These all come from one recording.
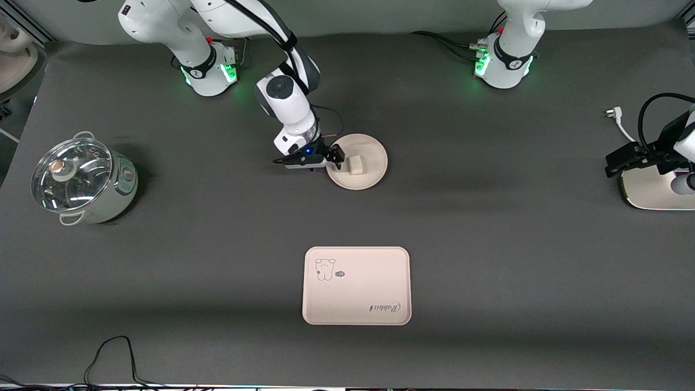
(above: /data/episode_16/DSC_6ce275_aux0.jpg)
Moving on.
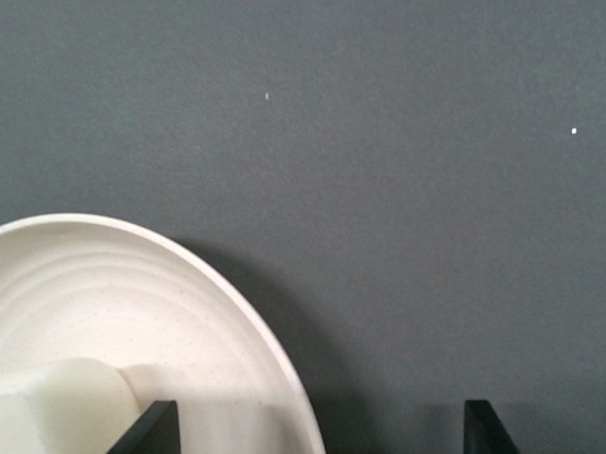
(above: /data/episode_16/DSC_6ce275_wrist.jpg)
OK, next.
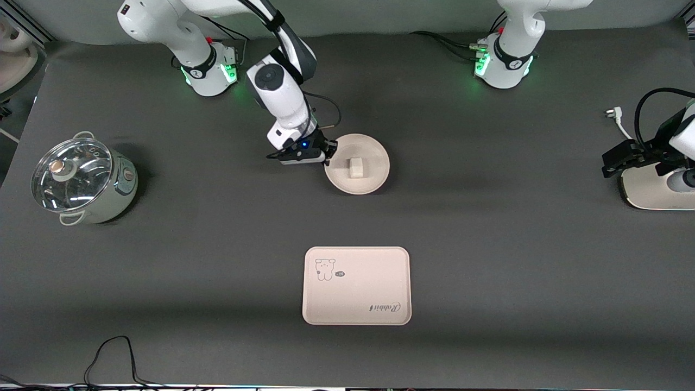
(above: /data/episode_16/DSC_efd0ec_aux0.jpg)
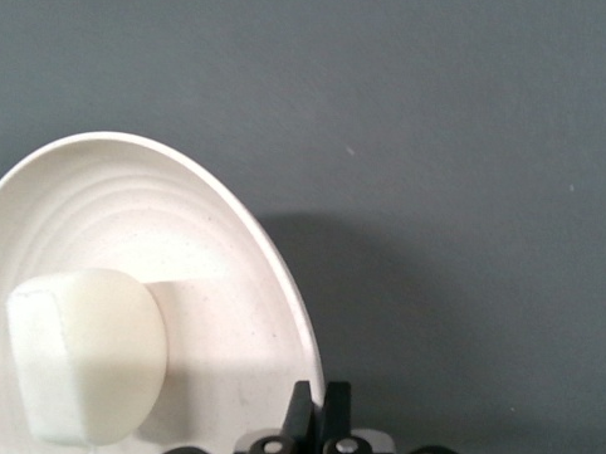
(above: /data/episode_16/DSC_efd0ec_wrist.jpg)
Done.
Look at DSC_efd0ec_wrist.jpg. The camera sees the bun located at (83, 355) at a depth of 15.9 centimetres.
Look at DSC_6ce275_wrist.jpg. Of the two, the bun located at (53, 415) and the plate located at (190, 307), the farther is the plate.
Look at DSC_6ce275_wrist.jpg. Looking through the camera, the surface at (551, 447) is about 14.8 centimetres away.
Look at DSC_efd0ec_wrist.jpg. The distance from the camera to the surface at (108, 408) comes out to 16.3 centimetres.
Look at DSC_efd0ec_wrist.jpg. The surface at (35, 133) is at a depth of 31.7 centimetres.
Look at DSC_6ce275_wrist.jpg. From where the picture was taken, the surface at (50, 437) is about 15.1 centimetres away.
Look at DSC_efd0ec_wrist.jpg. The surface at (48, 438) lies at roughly 16.2 centimetres from the camera.
